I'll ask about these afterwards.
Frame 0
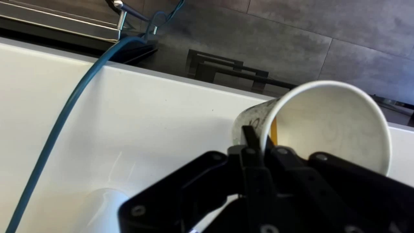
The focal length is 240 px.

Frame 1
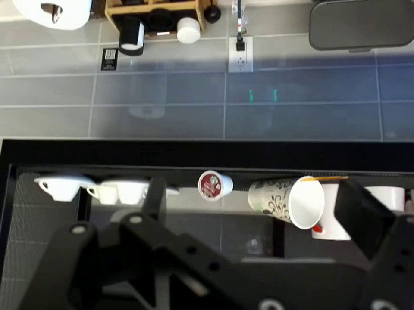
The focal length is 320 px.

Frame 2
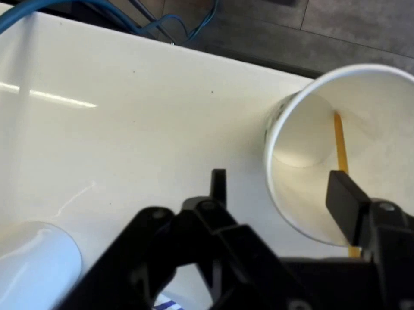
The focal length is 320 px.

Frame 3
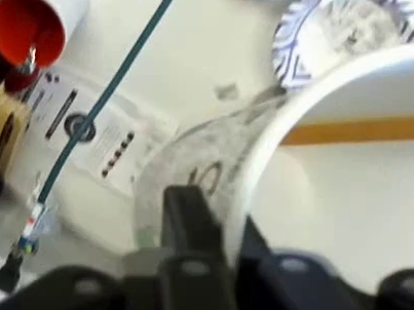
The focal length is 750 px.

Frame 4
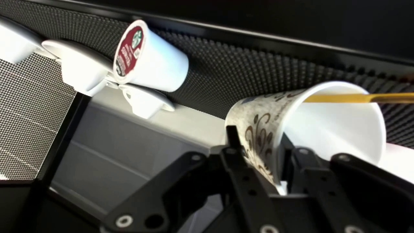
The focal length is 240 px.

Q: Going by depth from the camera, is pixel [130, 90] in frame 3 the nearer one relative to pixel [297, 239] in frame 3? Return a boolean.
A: false
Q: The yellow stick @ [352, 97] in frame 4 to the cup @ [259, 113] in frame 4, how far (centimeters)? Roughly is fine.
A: ~6 cm
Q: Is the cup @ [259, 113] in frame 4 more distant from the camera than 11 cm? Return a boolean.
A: true
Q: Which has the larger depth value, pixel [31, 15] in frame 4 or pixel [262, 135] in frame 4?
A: pixel [31, 15] in frame 4
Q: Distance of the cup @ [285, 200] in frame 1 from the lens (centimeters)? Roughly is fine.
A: ~51 cm
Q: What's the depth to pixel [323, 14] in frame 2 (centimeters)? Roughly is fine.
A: ~102 cm
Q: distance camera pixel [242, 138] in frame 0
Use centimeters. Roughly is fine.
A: ~16 cm
